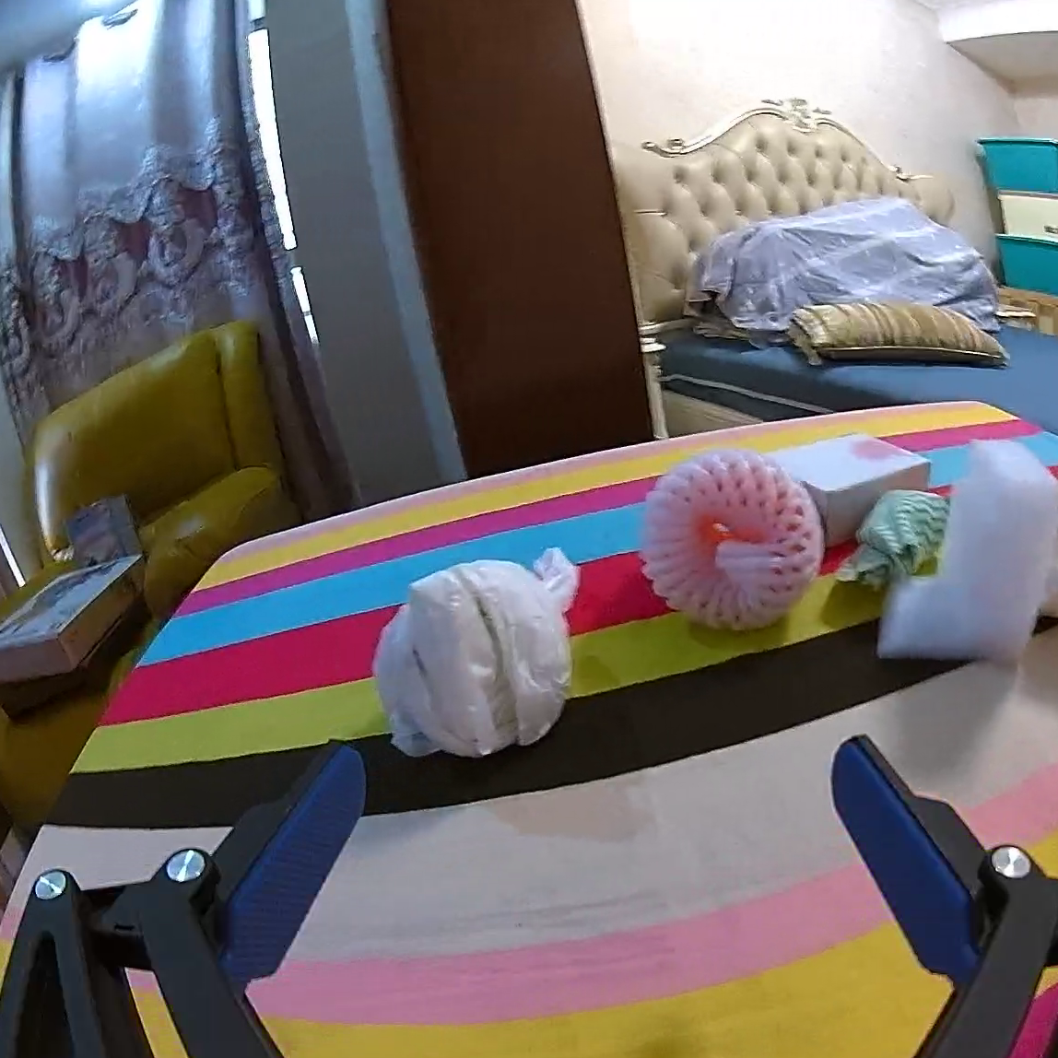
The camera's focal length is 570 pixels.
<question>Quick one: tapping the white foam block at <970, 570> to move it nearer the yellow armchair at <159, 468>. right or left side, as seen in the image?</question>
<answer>right</answer>
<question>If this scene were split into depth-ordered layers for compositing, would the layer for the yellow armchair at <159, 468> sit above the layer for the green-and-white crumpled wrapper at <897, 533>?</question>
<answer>no</answer>
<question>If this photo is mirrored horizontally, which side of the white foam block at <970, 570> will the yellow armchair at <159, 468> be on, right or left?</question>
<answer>right</answer>
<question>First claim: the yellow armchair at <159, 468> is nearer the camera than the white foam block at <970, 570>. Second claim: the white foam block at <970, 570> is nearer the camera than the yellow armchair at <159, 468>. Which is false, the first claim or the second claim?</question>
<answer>the first claim</answer>
